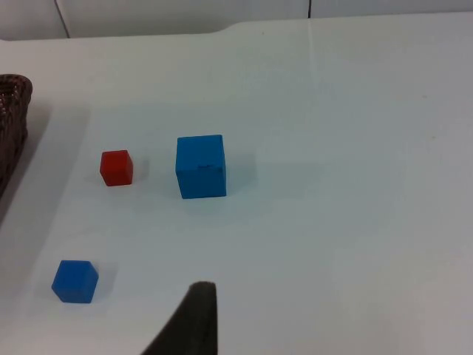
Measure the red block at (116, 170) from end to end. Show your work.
True size ~ 4.0 cm
Endpoints: (116, 151), (116, 186)
Size in pixels = 186 - 151 = 35 px
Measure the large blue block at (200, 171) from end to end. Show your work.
True size ~ 6.7 cm
Endpoints: (198, 136), (202, 197)
Size in pixels = sqrt((202 - 198)**2 + (197 - 136)**2) = 61 px
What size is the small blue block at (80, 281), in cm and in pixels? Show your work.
True size ~ 4.0 cm
Endpoints: (53, 280), (97, 283)
Size in pixels = sqrt((97 - 53)**2 + (283 - 280)**2) = 44 px
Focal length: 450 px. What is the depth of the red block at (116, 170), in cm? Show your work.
Depth = focal length * true size / size in pixels = 450 * 4.0 / 35 = 51.4 cm
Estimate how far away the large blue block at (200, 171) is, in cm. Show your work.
Depth = focal length * true size / size in pixels = 450 * 6.7 / 61 = 49.4 cm
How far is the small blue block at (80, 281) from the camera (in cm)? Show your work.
Depth = focal length * true size / size in pixels = 450 * 4.0 / 44 = 40.9 cm
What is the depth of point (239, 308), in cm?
41.3
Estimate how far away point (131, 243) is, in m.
0.468
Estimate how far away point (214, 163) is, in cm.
46.6
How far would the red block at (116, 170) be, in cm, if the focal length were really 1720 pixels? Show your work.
Depth = focal length * true size / size in pixels = 1720 * 4.0 / 35 = 196.6 cm
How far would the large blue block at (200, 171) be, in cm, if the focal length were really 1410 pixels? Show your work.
Depth = focal length * true size / size in pixels = 1410 * 6.7 / 61 = 154.9 cm
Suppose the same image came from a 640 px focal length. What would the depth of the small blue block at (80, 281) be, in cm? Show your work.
Depth = focal length * true size / size in pixels = 640 * 4.0 / 44 = 58.2 cm
